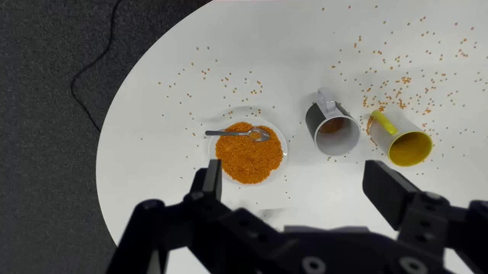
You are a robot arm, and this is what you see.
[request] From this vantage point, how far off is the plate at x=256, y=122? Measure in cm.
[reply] 58.5 cm.
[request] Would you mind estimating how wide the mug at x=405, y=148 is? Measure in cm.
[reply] 8.3 cm.
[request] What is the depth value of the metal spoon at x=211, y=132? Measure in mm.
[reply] 584 mm.
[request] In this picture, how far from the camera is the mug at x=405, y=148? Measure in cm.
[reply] 55.4 cm.
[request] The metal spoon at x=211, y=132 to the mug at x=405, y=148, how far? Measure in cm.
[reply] 42.0 cm.
